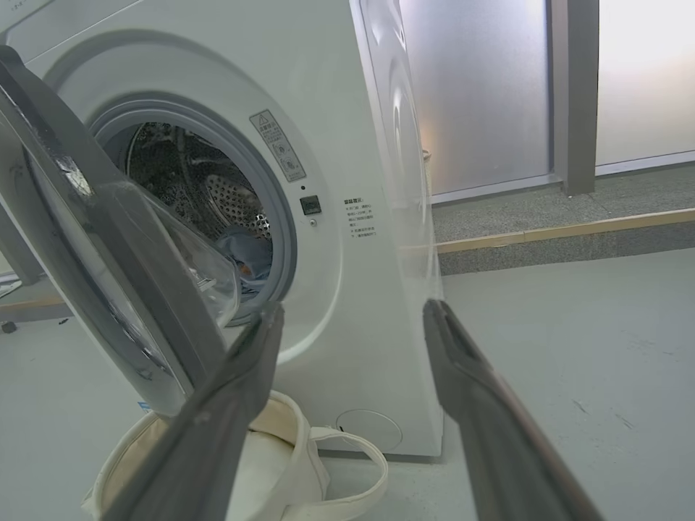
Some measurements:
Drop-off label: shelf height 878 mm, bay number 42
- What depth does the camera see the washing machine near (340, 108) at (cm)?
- approximately 37 centimeters
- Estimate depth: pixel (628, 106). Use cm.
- approximately 110 centimeters
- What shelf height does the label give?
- 878 mm
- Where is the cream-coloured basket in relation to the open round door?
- The basket is on the floor under the open door.
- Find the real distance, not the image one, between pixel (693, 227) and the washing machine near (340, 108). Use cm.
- approximately 109 centimeters
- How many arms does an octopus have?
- Eight
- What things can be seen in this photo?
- A white front-loading washing machine with its door open, some blue cloth, a cream basket with a handle, frosted panels, a pale floor and two dark gripper fingers.
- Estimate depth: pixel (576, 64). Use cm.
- approximately 102 centimeters
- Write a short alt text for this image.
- Two gripper fingers in front of an open white washing machine with blue fabric in its drum and a cream basket below.
